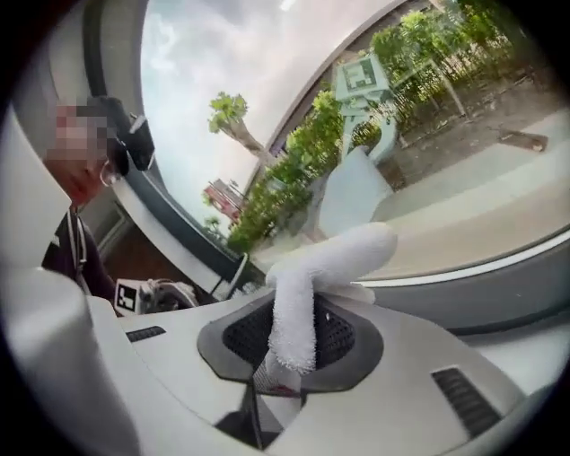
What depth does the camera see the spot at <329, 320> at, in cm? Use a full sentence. From the lens, the spot at <329, 320> is about 7.2 cm away.
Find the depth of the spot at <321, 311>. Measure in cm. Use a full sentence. The estimated depth of the spot at <321, 311> from the camera is 7.9 cm.
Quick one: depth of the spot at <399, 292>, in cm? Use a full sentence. The camera sees the spot at <399, 292> at a depth of 16.3 cm.
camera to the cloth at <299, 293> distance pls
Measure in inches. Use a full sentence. The cloth at <299, 293> appears at a camera distance of 3.4 in.
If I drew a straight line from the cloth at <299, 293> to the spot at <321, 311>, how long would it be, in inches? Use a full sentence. As the crow flies, the cloth at <299, 293> to the spot at <321, 311> is 0.8 in.
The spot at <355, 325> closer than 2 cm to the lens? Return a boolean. False
